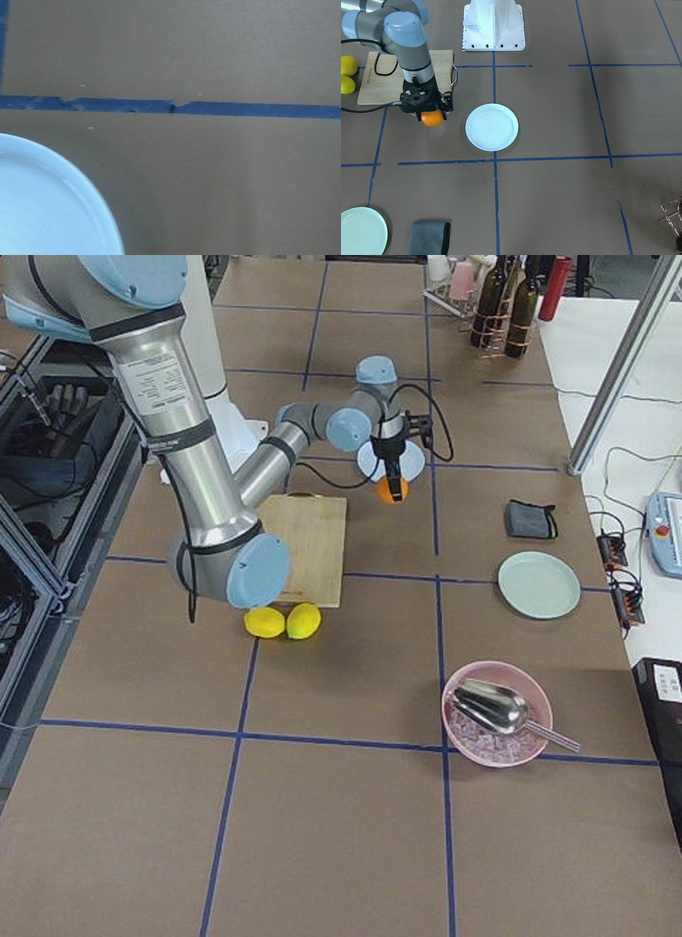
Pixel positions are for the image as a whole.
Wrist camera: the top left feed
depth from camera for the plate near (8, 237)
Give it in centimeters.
26.4 centimeters.
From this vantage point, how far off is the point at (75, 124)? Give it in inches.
11.0 inches.
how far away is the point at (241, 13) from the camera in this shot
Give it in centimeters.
29.3 centimeters.
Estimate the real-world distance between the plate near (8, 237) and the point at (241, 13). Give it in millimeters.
228 millimeters.
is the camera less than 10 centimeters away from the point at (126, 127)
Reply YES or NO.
NO.
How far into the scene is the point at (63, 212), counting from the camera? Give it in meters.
0.265 meters.
